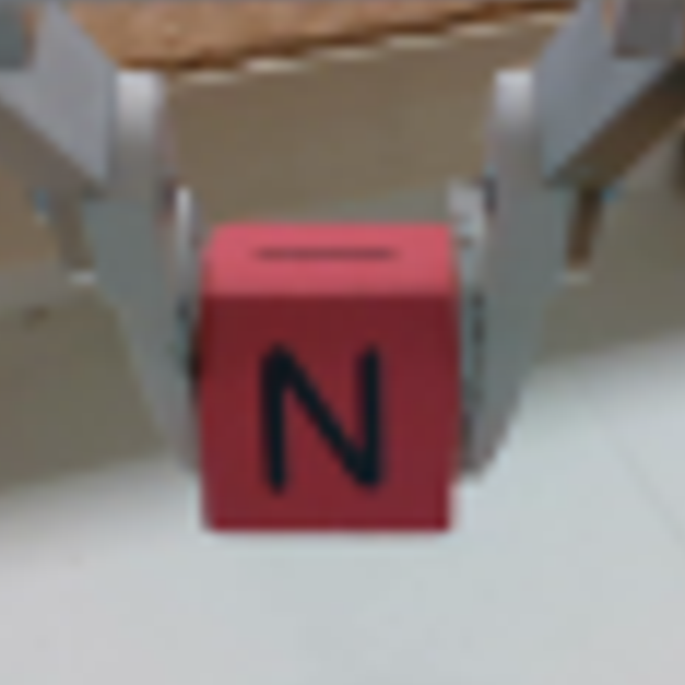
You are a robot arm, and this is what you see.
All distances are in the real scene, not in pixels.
The spot at (53, 383) and the spot at (277, 549) sit about 8.2 cm from each other.
The camera is separated from the spot at (383, 147) by 28.7 cm.
Of the two, the spot at (53, 383) and the spot at (29, 253), the one nearest the camera is the spot at (29, 253).
Measured point to point, the spot at (383, 147) and the spot at (513, 537) are 9.7 cm apart.
The image puts the spot at (253, 194) at a depth of 28.3 cm.
Measured in 3D, the distance from the spot at (253, 194) to the spot at (29, 253) is 5.1 cm.
The spot at (183, 490) has a depth from the camera of 30.5 cm.
Relative to the camera, the spot at (277, 549) sits at a depth of 29.2 cm.
